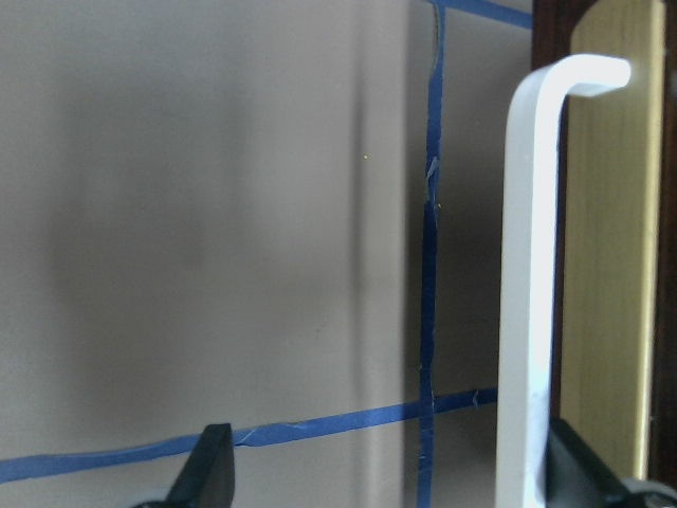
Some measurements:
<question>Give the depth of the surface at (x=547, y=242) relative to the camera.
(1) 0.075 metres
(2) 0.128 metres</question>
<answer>(2) 0.128 metres</answer>
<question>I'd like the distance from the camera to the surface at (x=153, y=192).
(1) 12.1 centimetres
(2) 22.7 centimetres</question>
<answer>(2) 22.7 centimetres</answer>
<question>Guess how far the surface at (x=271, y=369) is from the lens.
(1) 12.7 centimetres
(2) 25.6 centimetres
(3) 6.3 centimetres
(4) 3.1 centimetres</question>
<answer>(2) 25.6 centimetres</answer>
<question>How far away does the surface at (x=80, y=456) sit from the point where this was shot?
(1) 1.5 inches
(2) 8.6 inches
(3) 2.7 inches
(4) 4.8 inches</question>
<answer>(2) 8.6 inches</answer>
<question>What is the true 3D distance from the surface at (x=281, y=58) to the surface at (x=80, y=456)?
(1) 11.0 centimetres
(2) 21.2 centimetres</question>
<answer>(2) 21.2 centimetres</answer>
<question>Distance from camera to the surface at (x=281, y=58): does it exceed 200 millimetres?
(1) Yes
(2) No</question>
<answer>(1) Yes</answer>
